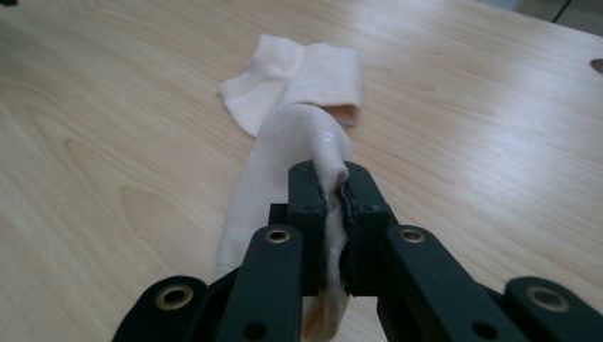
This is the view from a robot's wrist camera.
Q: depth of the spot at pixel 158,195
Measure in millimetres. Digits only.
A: 169
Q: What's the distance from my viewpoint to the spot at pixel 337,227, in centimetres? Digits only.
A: 8.4
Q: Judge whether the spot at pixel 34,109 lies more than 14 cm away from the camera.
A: Yes.
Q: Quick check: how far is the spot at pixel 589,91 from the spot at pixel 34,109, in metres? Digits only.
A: 0.446
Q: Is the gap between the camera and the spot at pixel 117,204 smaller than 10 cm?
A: No.
